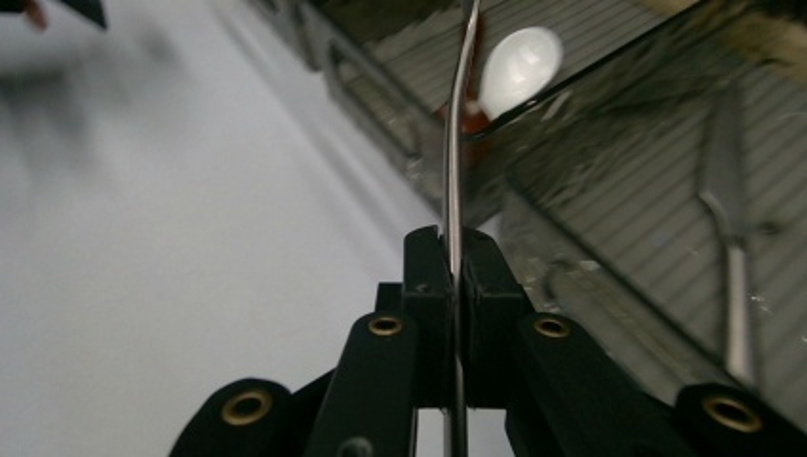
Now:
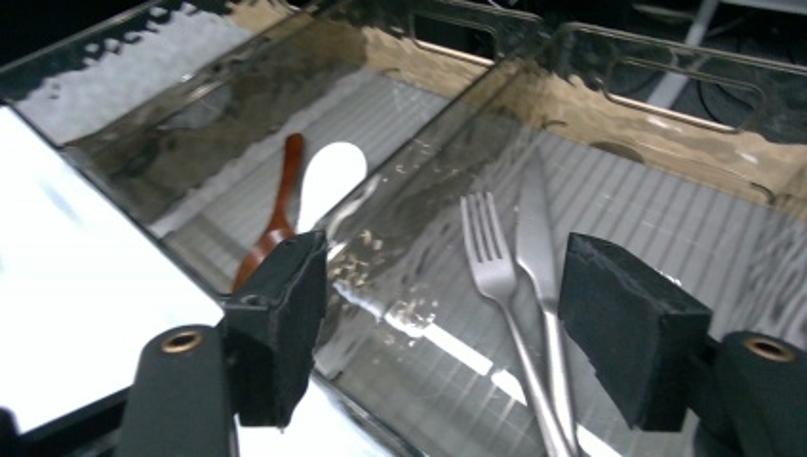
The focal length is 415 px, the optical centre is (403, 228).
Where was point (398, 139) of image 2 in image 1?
[588, 43]
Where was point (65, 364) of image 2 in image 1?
[241, 177]
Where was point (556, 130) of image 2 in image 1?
[779, 70]
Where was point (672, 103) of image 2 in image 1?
out of view
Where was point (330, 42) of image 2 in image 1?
out of view
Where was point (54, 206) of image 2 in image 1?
[227, 34]
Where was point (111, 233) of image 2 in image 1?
[282, 70]
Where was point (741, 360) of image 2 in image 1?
on the gripper
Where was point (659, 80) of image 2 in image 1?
out of view
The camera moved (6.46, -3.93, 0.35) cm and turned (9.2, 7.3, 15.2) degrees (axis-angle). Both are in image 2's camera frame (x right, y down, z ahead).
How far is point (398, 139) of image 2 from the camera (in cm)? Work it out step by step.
Same point in image 1: (588, 43)
Lens distortion: small
Corrected for the turn = (588, 43) rotated by (-9.2, -7.3, -15.2) degrees = (479, 92)
Disparity in x = 479 − 398 = 81 px
Pixels from centre = 479 − 403 = 76 px
Depth = (focal length × move right − pixels from centre × move ahead) ÷ disparity = (415 × 6.46 − 76 × 0.35) ÷ 81 = (2680.9 − 26.6) ÷ 81 = 2654.3 ÷ 81 = 32.8 cm
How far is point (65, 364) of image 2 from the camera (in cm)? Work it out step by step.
Same point in image 1: (241, 177)
Lens distortion: small
Corrected for the turn = (241, 177) rotated by (-9.2, -7.3, -15.2) degrees = (177, 296)
Disparity in x = 177 − 65 = 112 px
Pixels from centre = 177 − 403 = -226 px
Depth = (focal length × move right − pixels from centre × move ahead) ÷ disparity = (415 × 6.46 − (-226) × 0.35) ÷ 112 = (2680.9 − (-79.1)) ÷ 112 = 2760 ÷ 112 = 24.6 cm
